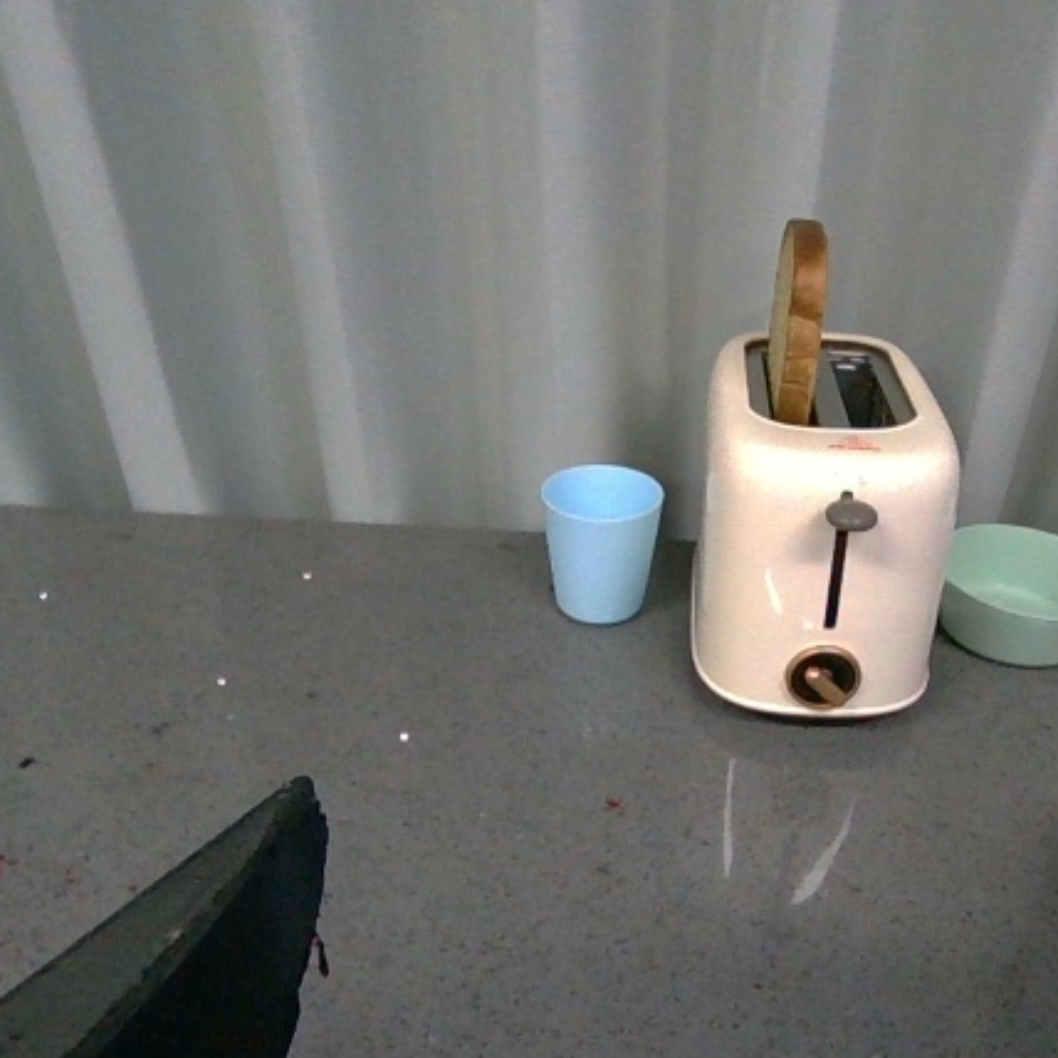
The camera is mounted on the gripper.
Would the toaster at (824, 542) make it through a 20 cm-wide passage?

Yep

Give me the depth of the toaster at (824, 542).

19.3 in

